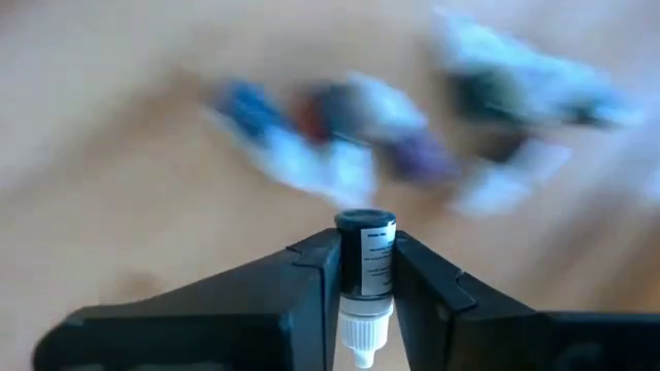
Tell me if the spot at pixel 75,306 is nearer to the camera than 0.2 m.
yes
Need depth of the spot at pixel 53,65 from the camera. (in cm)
Measured from the camera, the spot at pixel 53,65 is 11.3 cm away.
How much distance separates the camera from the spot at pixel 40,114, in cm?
Along the camera's viewing axis, the spot at pixel 40,114 is 11.3 cm out.
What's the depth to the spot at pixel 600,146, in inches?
The camera sees the spot at pixel 600,146 at a depth of 6.9 in.
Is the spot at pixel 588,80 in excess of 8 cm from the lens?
yes
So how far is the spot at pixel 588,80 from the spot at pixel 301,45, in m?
The distance from the spot at pixel 588,80 to the spot at pixel 301,45 is 0.128 m.
